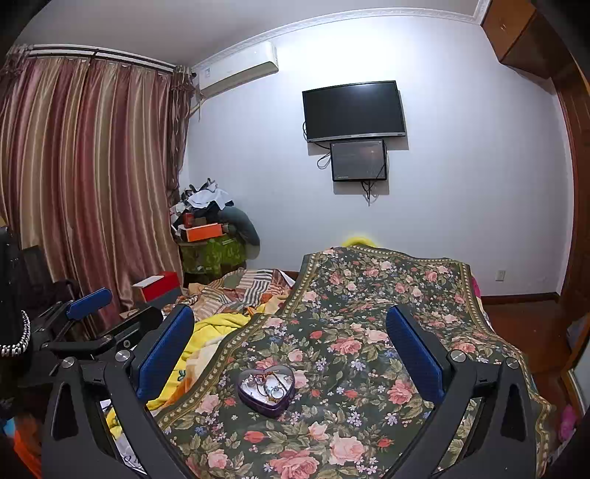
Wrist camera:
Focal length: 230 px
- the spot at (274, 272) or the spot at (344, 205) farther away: the spot at (344, 205)
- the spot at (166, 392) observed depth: 41cm
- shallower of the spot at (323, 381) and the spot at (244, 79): the spot at (323, 381)
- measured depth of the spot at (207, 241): 169cm
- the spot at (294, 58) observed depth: 149cm
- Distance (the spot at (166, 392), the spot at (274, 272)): 94cm
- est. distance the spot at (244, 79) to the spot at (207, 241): 153cm
